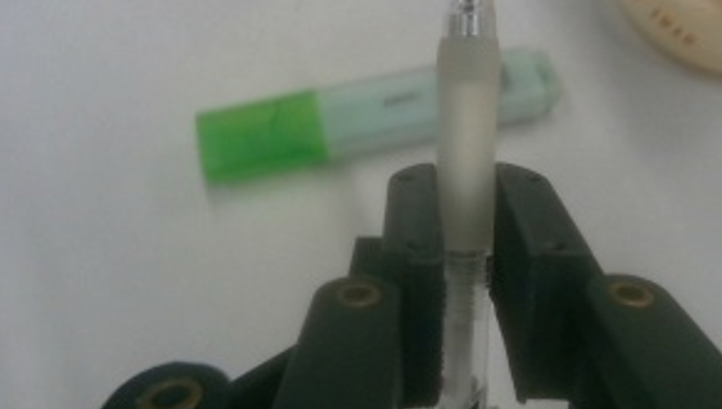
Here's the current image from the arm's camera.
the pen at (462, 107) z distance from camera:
8cm
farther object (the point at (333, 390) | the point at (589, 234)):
the point at (589, 234)
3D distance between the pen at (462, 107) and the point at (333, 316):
4cm
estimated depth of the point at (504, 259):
8cm
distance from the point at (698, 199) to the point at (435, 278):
15cm
